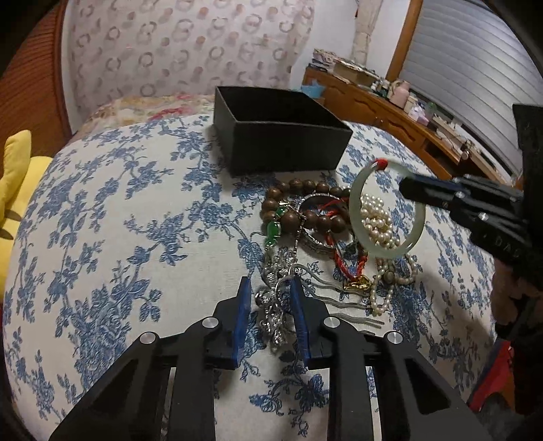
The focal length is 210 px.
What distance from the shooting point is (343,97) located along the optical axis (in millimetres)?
1453

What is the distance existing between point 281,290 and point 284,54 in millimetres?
2270

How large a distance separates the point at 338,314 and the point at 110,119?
4.074 ft

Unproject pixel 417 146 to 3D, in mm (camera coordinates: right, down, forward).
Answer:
(939, -539, 1021)

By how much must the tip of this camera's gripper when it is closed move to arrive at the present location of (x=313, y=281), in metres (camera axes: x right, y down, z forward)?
(0.030, 0.001, 0.013)

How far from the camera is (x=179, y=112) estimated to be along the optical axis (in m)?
0.91

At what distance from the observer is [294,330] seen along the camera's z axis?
0.392 feet

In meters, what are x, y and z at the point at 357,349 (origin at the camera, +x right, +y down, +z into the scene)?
(0.030, 0.042, 0.060)

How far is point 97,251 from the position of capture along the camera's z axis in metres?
0.12

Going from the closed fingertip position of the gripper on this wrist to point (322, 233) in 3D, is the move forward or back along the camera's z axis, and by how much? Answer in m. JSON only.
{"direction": "forward", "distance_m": 0.033}

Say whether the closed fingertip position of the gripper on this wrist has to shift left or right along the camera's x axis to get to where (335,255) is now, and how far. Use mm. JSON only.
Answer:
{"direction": "right", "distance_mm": 50}

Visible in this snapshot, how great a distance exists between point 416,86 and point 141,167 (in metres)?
2.09

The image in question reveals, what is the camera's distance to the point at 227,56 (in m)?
1.41

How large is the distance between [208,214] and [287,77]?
2.25 meters

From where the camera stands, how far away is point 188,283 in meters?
0.12

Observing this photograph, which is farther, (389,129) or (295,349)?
(389,129)

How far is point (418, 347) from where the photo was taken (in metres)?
0.12

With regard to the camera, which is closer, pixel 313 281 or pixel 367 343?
pixel 367 343

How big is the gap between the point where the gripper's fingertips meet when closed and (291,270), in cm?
1.9

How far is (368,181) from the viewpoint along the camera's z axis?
243mm

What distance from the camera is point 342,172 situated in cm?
23.9

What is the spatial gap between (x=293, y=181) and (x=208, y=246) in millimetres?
96

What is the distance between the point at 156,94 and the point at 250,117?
1913 millimetres

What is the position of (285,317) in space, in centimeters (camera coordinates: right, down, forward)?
(0.9, 5.5, 12.3)

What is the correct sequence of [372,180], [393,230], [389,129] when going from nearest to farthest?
[393,230] → [372,180] → [389,129]

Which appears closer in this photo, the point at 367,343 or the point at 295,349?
the point at 367,343

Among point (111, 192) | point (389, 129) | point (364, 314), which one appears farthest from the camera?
point (389, 129)
